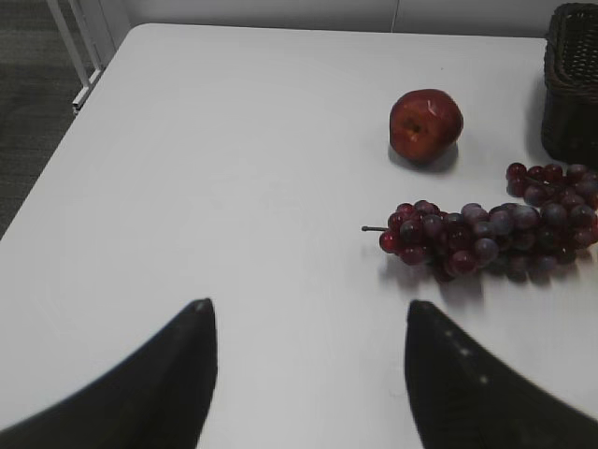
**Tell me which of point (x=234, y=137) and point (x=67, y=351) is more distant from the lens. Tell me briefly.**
The farther one is point (x=234, y=137).

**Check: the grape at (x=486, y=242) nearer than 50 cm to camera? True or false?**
true

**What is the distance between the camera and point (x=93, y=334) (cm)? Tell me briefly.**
I'd estimate 38.3 cm.

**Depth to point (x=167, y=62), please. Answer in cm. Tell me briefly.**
Maybe 63.3 cm.

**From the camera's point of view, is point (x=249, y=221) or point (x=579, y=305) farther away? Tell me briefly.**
That's point (x=249, y=221).

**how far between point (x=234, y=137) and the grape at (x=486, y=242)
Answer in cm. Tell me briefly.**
It comes to 29.9 cm.

